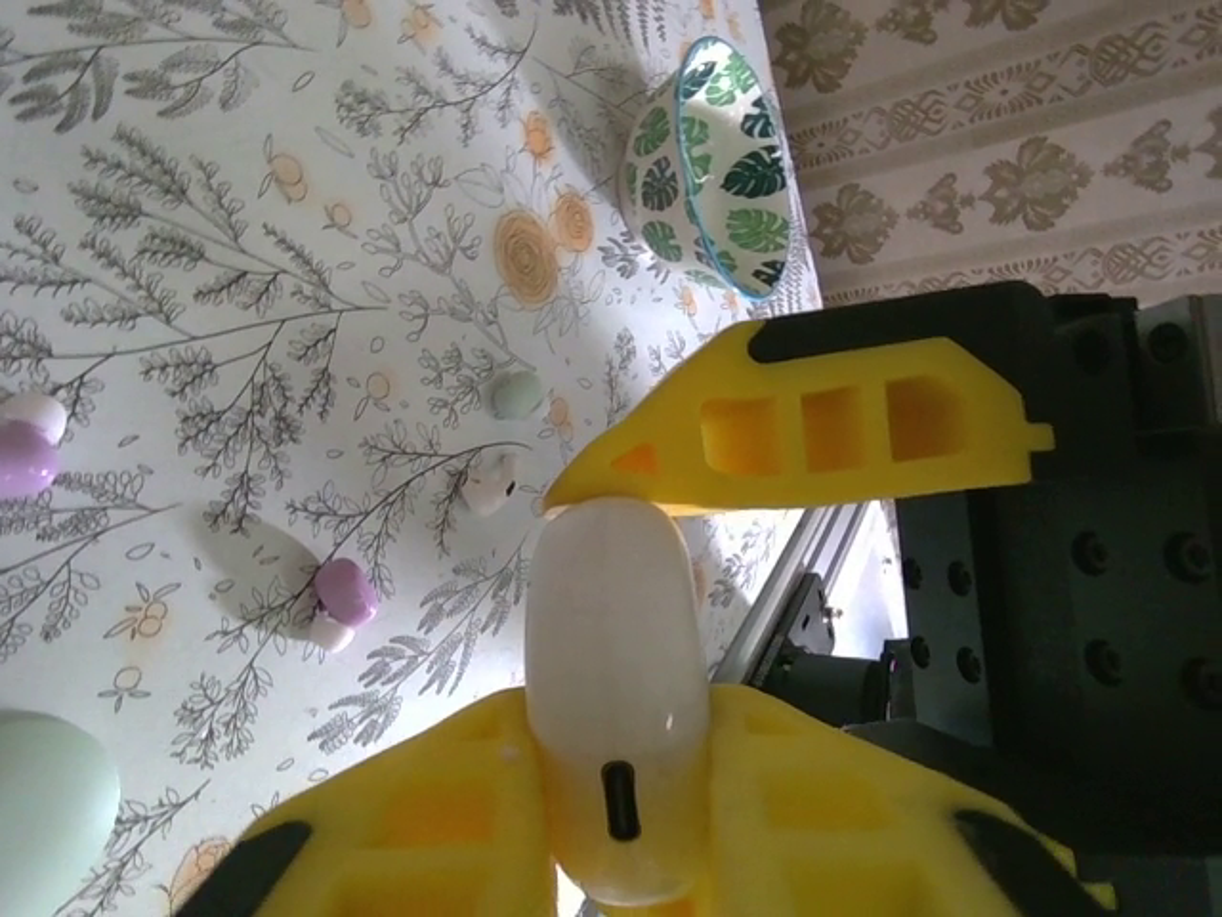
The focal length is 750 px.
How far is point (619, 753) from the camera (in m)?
0.07
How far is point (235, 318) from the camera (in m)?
0.20
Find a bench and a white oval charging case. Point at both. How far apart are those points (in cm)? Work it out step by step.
Bench: pixel (231, 230), depth ≈ 20.5 cm
White oval charging case: pixel (611, 633), depth ≈ 7.7 cm
Offset in the image plane ≈ 13.5 cm
Depth offset = 20.5 − 7.7 = 12.8 cm
Straight-line distance = √(offset in the image plane² + depth offset²) = √(13.5² + 12.8²) = 18.6 cm
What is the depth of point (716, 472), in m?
0.10
